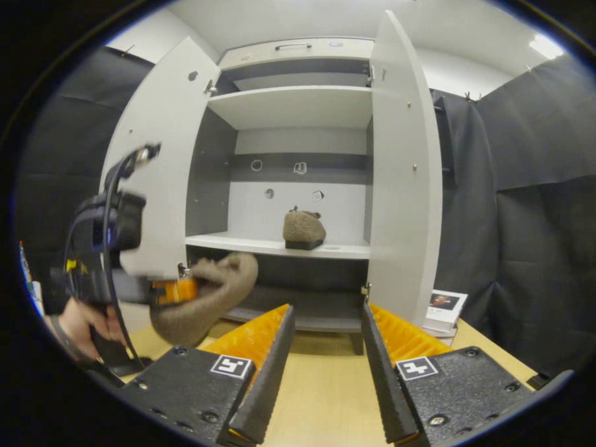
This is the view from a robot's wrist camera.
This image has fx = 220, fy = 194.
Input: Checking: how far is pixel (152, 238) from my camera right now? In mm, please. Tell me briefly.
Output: Pixel (152, 238) sits 383 mm from the camera.
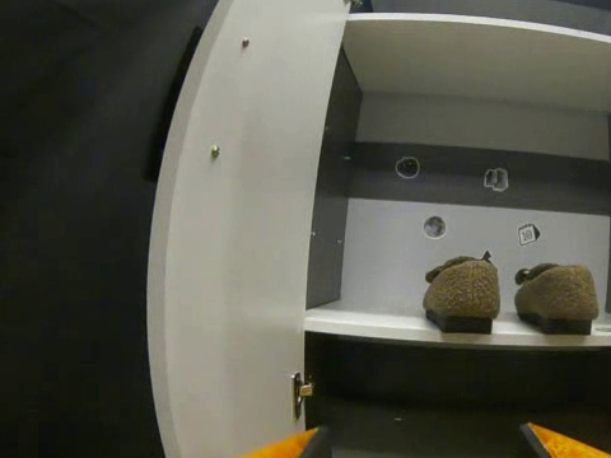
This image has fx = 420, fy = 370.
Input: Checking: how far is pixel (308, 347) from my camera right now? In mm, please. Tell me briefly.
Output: Pixel (308, 347) sits 477 mm from the camera.
